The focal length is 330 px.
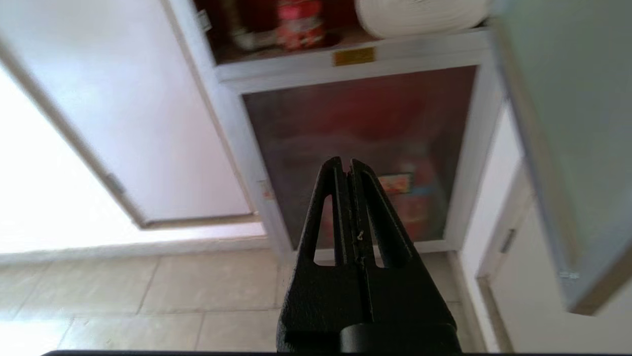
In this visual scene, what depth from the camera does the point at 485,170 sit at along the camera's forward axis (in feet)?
3.060

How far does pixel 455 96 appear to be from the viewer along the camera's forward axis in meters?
0.780

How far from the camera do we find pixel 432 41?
0.692 metres

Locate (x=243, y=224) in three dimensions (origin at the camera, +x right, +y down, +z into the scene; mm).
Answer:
(-312, 196, 1409)

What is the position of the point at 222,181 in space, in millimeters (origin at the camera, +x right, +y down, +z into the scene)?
(-361, 11, 1277)

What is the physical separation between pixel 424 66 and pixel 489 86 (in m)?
0.170

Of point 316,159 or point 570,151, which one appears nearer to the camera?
point 570,151

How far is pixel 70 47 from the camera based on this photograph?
922 mm

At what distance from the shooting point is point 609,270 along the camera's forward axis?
0.240 metres

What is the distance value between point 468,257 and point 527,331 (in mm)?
314

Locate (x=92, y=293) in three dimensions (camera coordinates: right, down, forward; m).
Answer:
(-0.999, 0.513, 1.462)

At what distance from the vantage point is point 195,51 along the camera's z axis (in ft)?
2.315

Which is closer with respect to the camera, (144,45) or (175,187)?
(144,45)

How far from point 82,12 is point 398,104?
851 millimetres

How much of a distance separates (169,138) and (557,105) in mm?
1101

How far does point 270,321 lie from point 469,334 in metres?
0.720

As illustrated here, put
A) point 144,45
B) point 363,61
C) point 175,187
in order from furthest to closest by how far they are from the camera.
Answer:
point 175,187 → point 144,45 → point 363,61

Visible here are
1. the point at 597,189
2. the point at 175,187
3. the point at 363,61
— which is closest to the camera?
the point at 597,189

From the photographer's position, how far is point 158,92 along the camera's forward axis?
1.017 metres

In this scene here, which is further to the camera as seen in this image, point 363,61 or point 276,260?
point 276,260

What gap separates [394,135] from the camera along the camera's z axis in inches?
33.95

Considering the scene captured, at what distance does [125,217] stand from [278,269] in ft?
2.249

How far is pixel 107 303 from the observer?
4.642 ft
